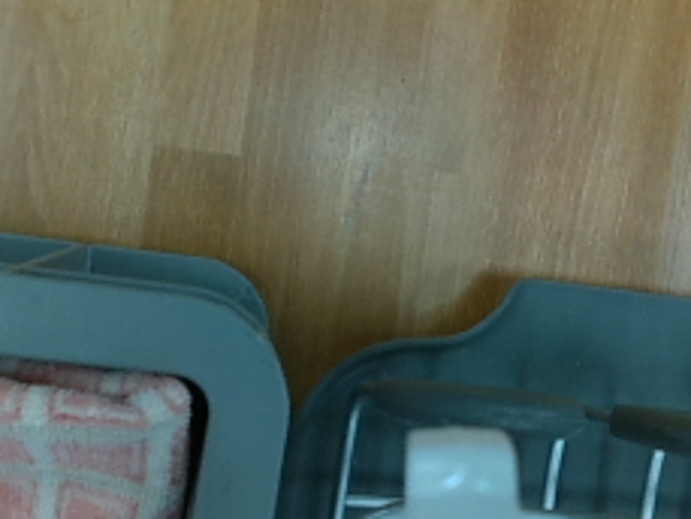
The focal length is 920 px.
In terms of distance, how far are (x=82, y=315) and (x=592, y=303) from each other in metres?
0.174

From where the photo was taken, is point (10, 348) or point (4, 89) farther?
point (4, 89)

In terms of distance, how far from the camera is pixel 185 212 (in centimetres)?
29.9

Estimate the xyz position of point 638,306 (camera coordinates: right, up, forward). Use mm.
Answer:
(95, -15, 298)

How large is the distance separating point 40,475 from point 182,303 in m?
0.050

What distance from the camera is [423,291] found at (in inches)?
12.20

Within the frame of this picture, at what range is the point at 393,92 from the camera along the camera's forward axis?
30.4cm

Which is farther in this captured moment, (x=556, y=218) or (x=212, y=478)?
(x=556, y=218)

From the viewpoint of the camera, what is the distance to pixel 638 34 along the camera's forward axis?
1.027 feet

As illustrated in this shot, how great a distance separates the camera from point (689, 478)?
0.299 m

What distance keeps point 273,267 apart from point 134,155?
0.056 m

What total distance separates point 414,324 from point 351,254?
0.032m

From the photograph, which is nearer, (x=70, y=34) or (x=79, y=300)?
(x=79, y=300)

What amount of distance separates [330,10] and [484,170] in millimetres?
73

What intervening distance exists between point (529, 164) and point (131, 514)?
0.590ft

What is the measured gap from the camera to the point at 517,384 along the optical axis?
11.59 inches

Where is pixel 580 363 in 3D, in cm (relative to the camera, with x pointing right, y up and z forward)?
(7.6, -3.4, 29.7)

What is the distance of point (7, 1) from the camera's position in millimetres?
288

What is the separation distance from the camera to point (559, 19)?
0.309 metres

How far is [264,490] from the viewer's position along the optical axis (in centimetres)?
18.8

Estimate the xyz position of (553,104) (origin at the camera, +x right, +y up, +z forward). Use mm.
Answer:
(71, 53, 311)
